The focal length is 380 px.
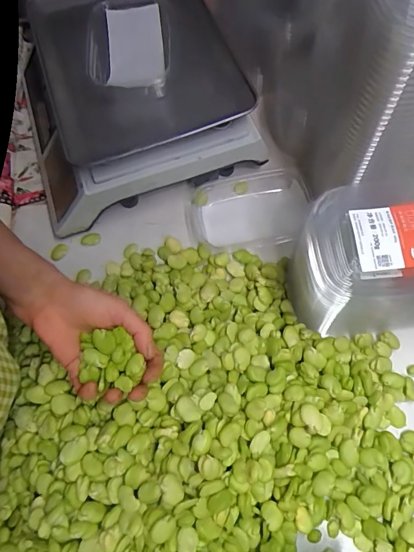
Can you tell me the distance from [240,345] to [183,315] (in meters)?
0.07

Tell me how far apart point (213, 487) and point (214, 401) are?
0.08m

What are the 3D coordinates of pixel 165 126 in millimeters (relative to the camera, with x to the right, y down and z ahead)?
(-53, -192, 488)

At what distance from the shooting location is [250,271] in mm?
492

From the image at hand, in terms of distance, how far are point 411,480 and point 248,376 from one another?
202 mm

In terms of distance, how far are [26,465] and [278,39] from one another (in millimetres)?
587

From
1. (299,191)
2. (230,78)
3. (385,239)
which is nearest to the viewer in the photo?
(385,239)

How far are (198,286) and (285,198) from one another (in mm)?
182

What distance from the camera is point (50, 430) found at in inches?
15.53

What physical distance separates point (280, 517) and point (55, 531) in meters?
0.21

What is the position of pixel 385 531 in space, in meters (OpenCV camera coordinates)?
(0.182, 0.260, 0.384)

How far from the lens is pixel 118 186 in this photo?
485 millimetres

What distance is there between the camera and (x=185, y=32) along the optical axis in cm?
47.1

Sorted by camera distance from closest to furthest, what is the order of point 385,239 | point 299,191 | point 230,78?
point 385,239 < point 230,78 < point 299,191

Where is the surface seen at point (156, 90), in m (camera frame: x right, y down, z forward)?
(-0.063, -0.232, 0.473)

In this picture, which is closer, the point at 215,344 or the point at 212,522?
the point at 212,522

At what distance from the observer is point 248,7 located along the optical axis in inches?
20.05

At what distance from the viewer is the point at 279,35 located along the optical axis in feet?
1.59

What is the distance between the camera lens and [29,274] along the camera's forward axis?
0.36m

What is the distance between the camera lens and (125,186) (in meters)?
0.49

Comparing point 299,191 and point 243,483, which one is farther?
point 299,191

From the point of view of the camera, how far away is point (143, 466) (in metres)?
0.38
